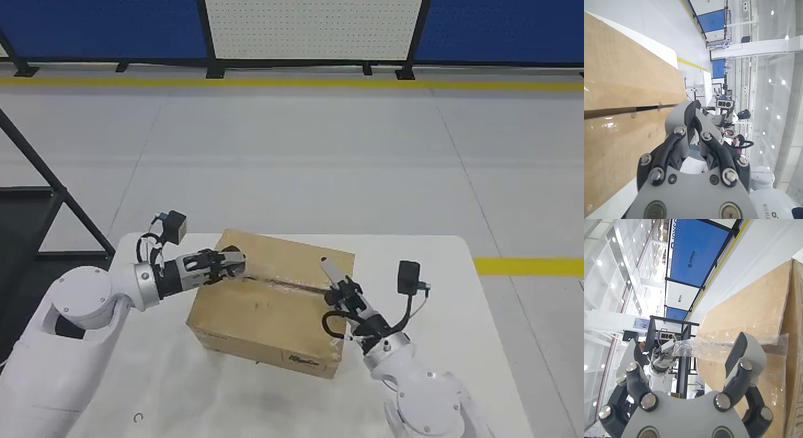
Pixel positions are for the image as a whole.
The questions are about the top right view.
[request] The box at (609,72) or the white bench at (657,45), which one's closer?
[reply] the box
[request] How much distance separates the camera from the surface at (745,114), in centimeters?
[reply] about 193.7cm
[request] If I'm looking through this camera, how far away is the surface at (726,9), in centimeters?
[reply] about 289.6cm
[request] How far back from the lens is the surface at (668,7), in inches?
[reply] about 68.6in
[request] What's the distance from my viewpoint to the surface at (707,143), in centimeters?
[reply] about 8.4cm
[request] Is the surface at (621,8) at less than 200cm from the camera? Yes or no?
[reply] yes
